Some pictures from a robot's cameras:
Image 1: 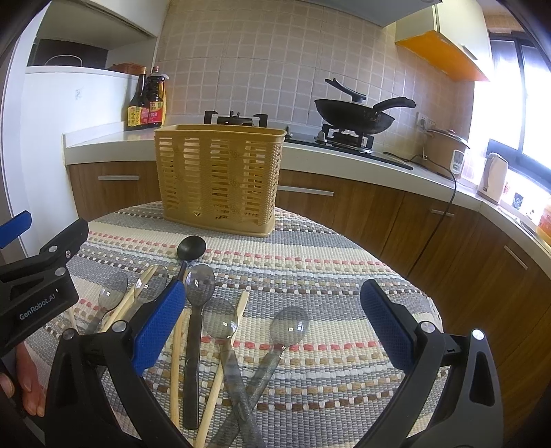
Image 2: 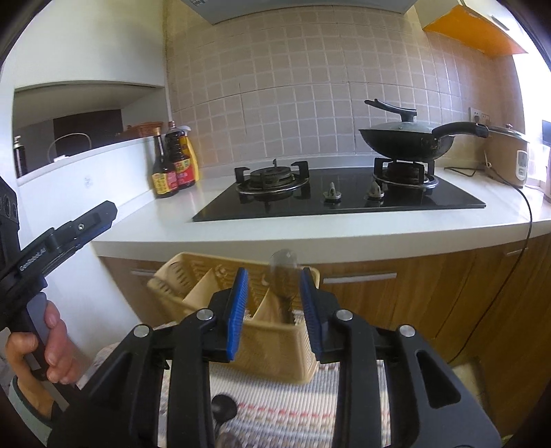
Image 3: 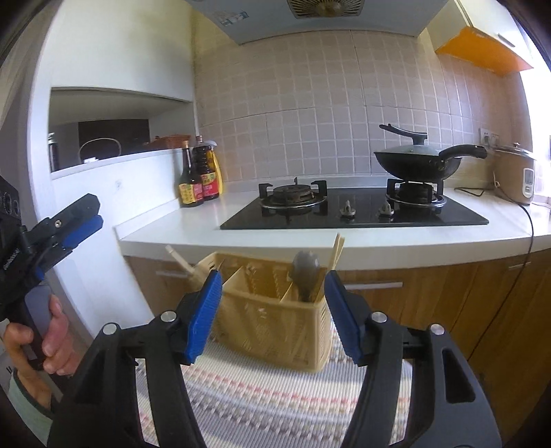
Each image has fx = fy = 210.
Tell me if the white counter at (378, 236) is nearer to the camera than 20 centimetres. No.
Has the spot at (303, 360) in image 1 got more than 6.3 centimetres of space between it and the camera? Yes.
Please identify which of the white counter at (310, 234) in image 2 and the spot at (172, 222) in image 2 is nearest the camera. The white counter at (310, 234) in image 2.
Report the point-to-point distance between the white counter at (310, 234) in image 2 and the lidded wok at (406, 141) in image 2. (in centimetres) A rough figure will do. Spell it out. Thirty-five centimetres.
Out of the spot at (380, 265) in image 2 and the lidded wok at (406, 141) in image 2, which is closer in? The spot at (380, 265) in image 2.
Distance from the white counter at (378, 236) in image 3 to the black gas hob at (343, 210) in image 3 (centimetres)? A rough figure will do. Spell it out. Twelve centimetres.
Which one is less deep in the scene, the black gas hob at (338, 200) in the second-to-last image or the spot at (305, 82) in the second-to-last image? The black gas hob at (338, 200) in the second-to-last image.
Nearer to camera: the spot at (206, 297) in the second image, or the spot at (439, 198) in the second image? The spot at (206, 297) in the second image.
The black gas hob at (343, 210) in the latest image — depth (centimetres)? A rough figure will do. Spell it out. Forty-eight centimetres.
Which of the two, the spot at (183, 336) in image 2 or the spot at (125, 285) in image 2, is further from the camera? The spot at (125, 285) in image 2.
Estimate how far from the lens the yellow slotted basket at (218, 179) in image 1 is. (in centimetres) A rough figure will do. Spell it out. Twenty-six centimetres.
